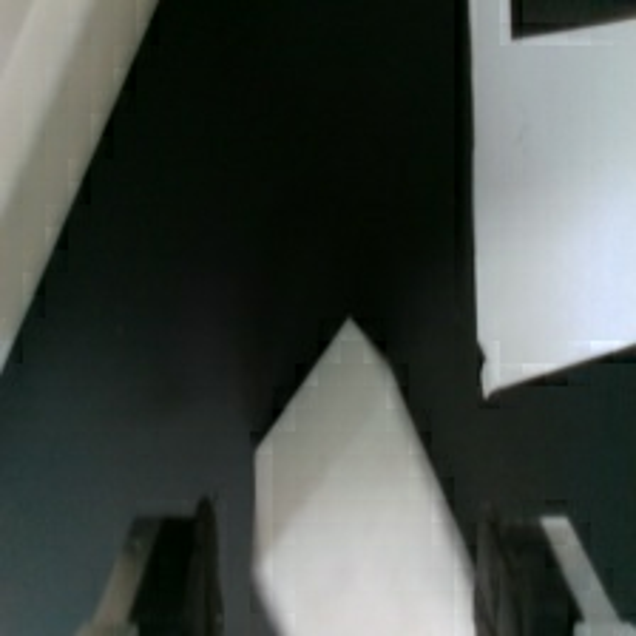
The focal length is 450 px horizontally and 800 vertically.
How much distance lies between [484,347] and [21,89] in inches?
4.18

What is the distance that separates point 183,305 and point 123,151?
2.3 centimetres

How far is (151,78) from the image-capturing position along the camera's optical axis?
9.9 centimetres

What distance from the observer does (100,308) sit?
0.333 ft

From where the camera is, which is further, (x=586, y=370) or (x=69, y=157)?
(x=586, y=370)

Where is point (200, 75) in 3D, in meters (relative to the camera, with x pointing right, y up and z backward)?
(-0.027, 0.030, -0.101)

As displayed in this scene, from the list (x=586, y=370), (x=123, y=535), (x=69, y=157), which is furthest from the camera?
(x=586, y=370)

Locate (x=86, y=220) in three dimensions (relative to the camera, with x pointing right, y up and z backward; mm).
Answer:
(-52, 12, -99)

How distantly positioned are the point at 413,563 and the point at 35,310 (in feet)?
0.285

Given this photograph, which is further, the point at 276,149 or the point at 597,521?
the point at 597,521

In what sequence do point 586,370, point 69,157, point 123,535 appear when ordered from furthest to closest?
1. point 586,370
2. point 123,535
3. point 69,157

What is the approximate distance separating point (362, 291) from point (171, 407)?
49mm

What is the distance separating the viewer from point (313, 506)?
8.8 cm

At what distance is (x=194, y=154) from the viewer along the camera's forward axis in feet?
0.335

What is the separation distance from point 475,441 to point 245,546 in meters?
0.063

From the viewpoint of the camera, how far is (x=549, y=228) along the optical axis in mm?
121

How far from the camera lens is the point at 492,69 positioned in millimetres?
114

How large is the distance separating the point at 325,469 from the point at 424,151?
2.09 inches

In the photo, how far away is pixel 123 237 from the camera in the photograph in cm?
10.1

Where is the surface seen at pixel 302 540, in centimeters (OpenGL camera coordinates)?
(-0.4, -2.5, -8.7)

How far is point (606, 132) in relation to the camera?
0.122 metres

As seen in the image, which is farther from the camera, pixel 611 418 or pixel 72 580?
pixel 611 418

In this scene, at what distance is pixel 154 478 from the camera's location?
0.107 meters
